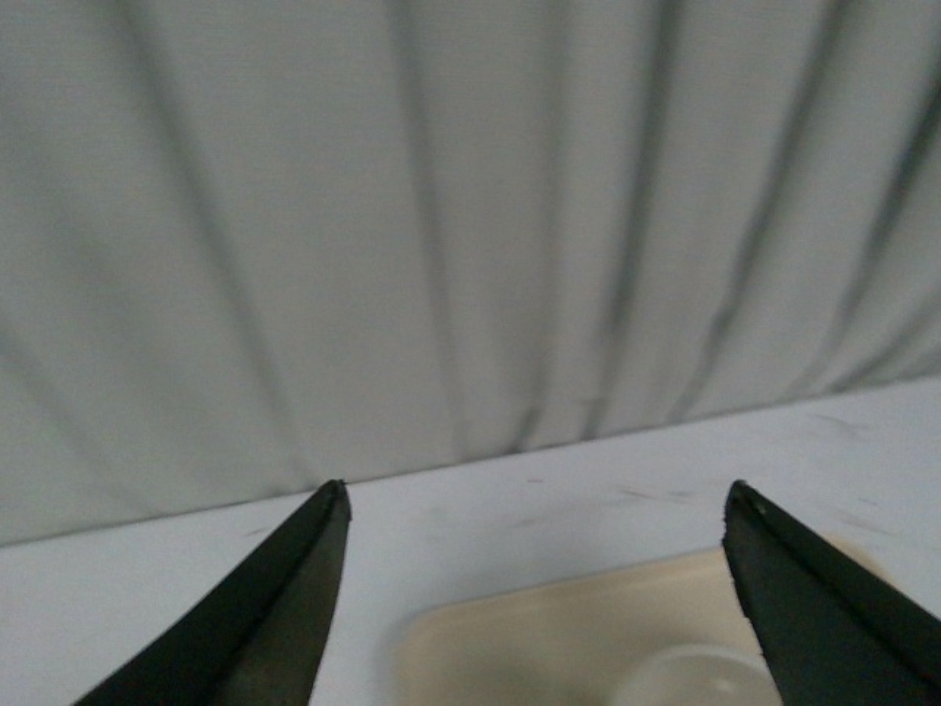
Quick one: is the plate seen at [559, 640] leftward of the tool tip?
no
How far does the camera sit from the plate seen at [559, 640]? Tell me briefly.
About 345 millimeters.
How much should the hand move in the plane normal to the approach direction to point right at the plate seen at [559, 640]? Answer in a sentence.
It's 44 millimeters right and 246 millimeters down in the gripper's frame.
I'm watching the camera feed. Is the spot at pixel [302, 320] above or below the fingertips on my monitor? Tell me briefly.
In the camera image, the spot at pixel [302, 320] is above the fingertips.
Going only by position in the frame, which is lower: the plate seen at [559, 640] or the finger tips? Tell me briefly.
The plate seen at [559, 640] is lower in the frame.
